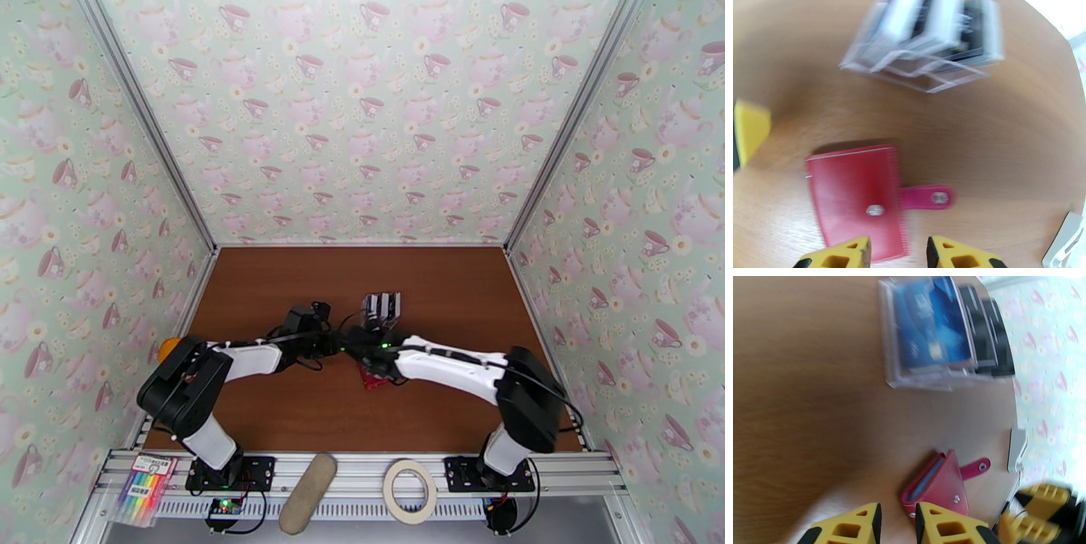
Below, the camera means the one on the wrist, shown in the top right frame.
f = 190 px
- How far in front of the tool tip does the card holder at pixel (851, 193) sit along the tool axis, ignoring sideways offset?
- 5.6 centimeters.
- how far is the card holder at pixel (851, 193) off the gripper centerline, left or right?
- 4.8 centimeters to the left.
